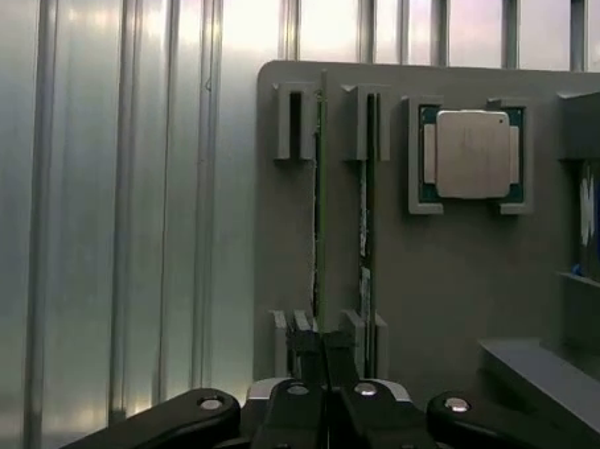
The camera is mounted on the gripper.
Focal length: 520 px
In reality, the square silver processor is 4 cm wide.
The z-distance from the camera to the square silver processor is 25 cm.
